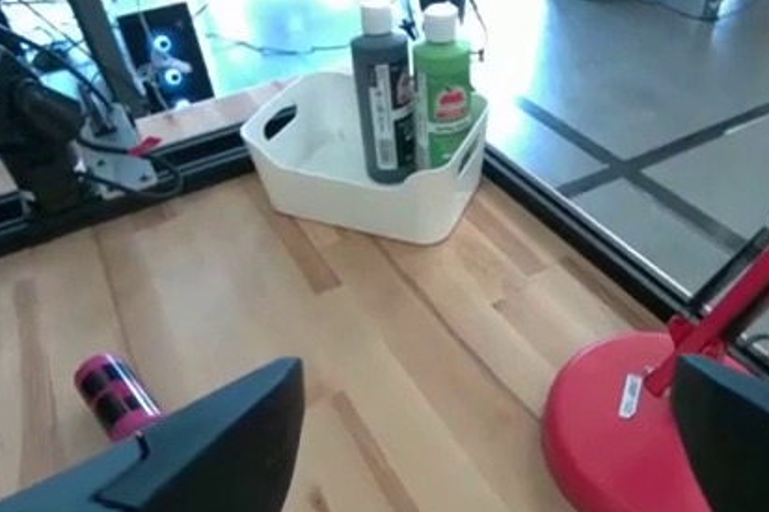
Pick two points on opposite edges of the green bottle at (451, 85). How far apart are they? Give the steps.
Actual size ≈ 4.4 cm
Edges: (418, 87), (470, 85)
Size in the image = √((470 - 418)² + (87 - 85)²) = 52 px
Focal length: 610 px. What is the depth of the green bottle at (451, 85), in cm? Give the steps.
Depth = focal length · actual size / size in the image = 610 · 4.4 / 52 = 51.6 cm
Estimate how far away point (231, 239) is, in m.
0.54
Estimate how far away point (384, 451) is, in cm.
38.3
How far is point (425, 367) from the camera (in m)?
0.43
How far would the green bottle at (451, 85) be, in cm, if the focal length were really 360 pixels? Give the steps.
Depth = focal length · actual size / size in the image = 360 · 4.4 / 52 = 30.5 cm
